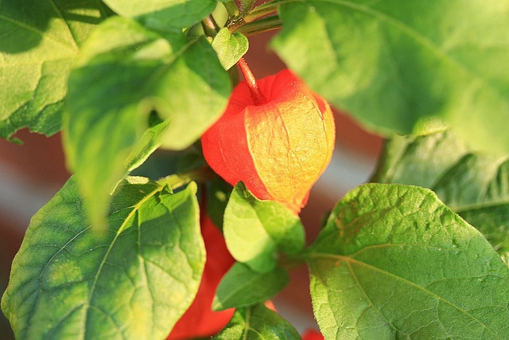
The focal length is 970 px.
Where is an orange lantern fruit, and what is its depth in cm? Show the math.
Position in the image: (272, 138)
Endpoints: (242, 60), (294, 212)
Size in pixels = √((294 - 242)² + (212 - 60)²) = 161 px
True size ≈ 5.6 cm
Depth = focal length · true size / size in pixels = 970 · 5.6 / 161 = 33.7 cm
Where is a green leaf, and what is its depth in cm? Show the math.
Position in the image: (130, 99)
Endpoints: (75, 173), (198, 39)
Size in pixels = √((198 - 75)² + (173 - 39)²) = 182 px
True size ≈ 5.1 cm
Depth = focal length · true size / size in pixels = 970 · 5.1 / 182 = 27.2 cm
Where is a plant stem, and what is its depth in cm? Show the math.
Position in the image: (251, 83)
Endpoints: (240, 58), (262, 104)
Size in pixels = √((262 - 240)² + (104 - 58)²) = 51 px
True size ≈ 1.8 cm
Depth = focal length · true size / size in pixels = 970 · 1.8 / 51 = 34.2 cm
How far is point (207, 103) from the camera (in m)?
0.277
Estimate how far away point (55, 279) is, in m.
0.335
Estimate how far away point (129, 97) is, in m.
0.267
